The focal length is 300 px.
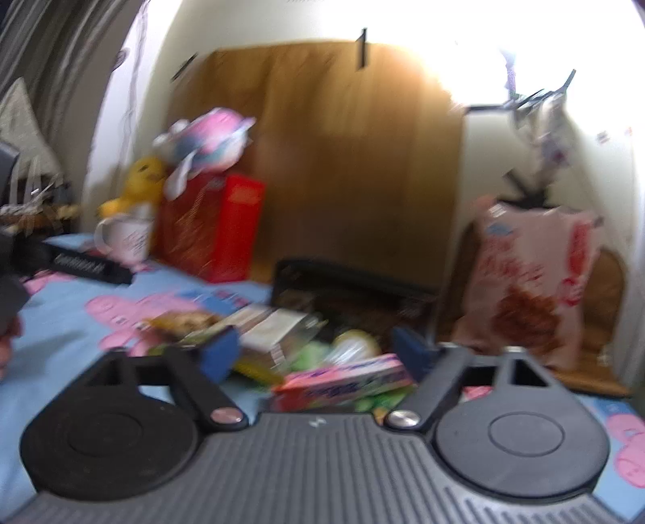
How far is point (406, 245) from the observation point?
0.493 meters

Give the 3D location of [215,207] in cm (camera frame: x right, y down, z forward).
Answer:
(-16.8, -8.7, 48.6)

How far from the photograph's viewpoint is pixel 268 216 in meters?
0.591

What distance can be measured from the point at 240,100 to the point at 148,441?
70.5cm

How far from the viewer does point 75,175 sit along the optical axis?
68.1 centimetres

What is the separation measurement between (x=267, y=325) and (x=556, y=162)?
487 mm

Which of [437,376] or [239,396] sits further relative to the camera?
[239,396]

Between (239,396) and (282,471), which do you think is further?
(239,396)

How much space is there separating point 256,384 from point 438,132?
469 mm

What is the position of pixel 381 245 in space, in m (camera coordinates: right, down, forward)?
(0.115, -0.023, 0.510)

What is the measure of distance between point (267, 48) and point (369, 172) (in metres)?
0.405

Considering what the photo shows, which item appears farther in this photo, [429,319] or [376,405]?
[429,319]

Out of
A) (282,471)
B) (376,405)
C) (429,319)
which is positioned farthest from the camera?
(429,319)

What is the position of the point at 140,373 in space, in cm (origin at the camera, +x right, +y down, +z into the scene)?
(-5.2, 3.4, 7.4)

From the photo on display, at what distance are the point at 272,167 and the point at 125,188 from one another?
0.329 meters

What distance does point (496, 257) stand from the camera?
381mm

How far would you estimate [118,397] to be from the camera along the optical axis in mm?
55

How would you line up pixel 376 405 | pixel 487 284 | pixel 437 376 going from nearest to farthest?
pixel 437 376, pixel 376 405, pixel 487 284

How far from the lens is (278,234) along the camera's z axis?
1.917ft

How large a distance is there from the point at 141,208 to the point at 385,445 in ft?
2.139

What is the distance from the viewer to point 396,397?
0.680ft

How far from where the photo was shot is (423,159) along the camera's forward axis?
0.463 metres

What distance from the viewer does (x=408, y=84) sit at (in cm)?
47.1
